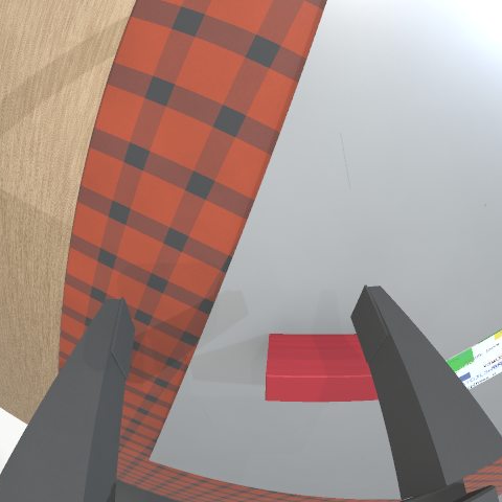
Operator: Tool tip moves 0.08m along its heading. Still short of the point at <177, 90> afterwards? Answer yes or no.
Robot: no
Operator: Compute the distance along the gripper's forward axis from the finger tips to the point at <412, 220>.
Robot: about 0.027m
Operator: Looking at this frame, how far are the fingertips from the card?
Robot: about 0.181m
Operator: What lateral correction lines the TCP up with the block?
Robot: 0.038m right
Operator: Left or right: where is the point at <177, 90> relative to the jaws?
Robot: left
